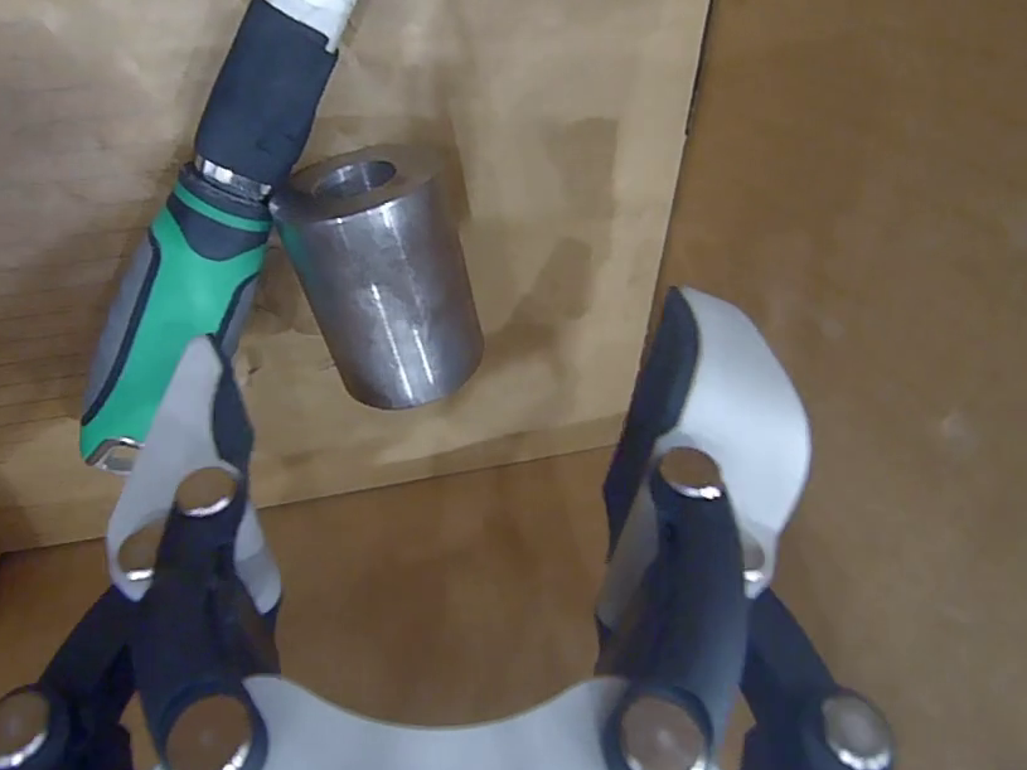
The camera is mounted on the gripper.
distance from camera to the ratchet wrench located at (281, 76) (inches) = 5
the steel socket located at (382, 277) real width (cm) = 4
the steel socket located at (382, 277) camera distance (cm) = 13
